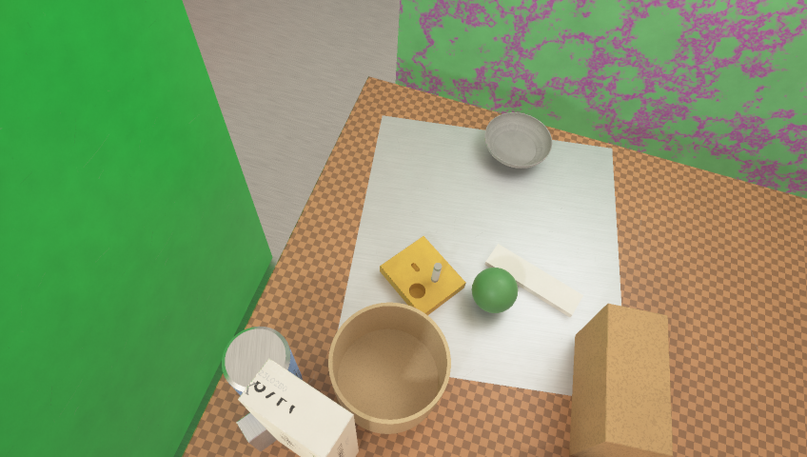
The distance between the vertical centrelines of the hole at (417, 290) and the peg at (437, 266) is 2.8 cm.
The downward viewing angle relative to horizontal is 61°.
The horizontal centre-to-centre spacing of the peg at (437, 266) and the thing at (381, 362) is 13.3 cm.
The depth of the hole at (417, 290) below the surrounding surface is 1.6 cm.
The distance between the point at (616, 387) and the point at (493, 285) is 17.6 cm.
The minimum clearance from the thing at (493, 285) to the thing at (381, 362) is 7.3 cm.
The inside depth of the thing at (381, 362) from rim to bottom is 7.3 cm.
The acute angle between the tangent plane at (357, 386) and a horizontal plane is 0°.
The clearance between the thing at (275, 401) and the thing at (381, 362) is 2.1 cm.
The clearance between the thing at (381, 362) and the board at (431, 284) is 1.8 cm.
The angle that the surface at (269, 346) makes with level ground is 0°.
